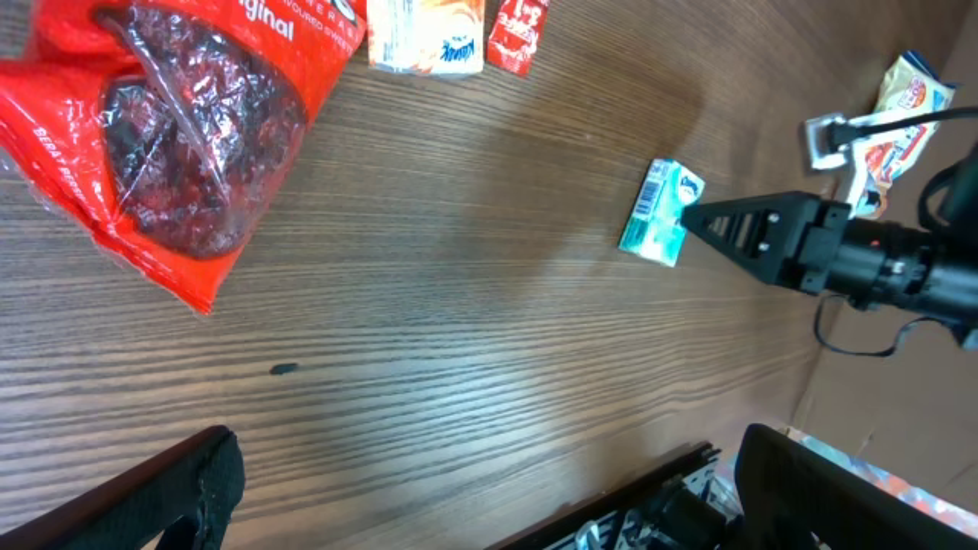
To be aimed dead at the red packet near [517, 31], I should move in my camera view up.
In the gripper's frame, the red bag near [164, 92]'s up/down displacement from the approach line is 6 cm up.
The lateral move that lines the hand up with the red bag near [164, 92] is 9 cm to the left.
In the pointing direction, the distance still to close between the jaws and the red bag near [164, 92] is 7 cm.
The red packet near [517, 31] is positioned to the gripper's right.
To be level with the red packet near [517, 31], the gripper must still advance 22 cm.
